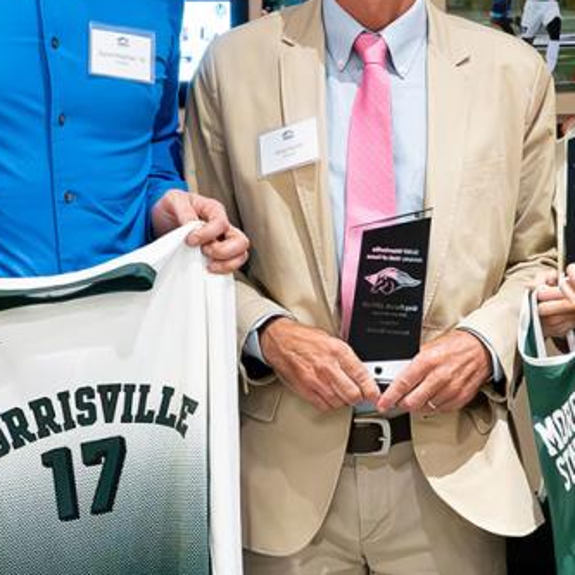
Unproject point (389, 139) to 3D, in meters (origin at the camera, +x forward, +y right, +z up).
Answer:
(2.27, 0.18, 0.26)

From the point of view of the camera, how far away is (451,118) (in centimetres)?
226

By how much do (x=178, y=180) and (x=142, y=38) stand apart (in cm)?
26

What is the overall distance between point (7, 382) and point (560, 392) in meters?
0.88

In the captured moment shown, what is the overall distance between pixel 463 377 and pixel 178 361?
0.47 m

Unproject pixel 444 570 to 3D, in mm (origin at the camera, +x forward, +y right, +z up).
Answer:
(2288, 266, -479)

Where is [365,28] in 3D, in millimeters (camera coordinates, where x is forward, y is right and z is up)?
(2334, 138, 460)

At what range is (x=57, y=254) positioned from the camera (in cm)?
217

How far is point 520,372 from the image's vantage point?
2.36 metres

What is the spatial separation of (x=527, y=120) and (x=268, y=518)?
824mm

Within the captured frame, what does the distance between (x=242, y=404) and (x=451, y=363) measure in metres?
0.39

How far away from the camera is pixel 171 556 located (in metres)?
2.14

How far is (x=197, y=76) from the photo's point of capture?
2.40 meters

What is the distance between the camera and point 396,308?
215 cm

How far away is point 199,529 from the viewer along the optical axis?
2129 mm

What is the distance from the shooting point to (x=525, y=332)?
86.1 inches

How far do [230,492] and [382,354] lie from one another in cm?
33

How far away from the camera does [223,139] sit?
2369 millimetres
